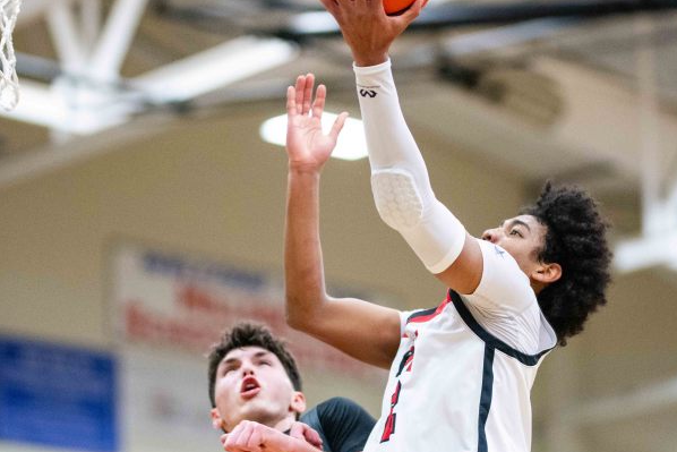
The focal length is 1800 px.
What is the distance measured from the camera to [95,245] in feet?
70.0

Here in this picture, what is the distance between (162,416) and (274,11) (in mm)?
7517

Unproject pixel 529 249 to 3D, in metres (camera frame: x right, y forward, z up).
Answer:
(0.50, 4.76, -0.06)

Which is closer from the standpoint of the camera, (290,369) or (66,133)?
(290,369)

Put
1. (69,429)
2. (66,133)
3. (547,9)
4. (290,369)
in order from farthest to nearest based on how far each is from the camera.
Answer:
1. (69,429)
2. (66,133)
3. (547,9)
4. (290,369)

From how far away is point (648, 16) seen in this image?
50.2ft

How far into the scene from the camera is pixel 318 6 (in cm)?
1434

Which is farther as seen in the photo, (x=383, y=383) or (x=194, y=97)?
(x=383, y=383)

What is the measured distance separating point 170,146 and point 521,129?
4.42 m

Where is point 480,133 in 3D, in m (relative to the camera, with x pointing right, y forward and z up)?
(1.98, 25.17, 1.29)

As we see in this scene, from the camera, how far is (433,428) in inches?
178

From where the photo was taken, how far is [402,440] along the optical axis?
4576 mm

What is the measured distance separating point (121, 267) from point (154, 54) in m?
2.54

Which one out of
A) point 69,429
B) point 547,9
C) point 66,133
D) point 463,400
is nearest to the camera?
point 463,400

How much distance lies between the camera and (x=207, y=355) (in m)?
5.76

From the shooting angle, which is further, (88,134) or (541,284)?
(88,134)

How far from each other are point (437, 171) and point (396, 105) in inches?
810

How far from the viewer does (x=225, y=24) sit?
1542 cm

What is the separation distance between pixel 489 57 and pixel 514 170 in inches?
283

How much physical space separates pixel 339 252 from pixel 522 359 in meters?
18.6

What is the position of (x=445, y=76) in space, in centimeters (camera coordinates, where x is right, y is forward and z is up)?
(98, 1657, 137)

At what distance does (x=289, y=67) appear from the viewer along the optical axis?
17.0m

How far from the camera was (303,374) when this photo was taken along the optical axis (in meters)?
22.5
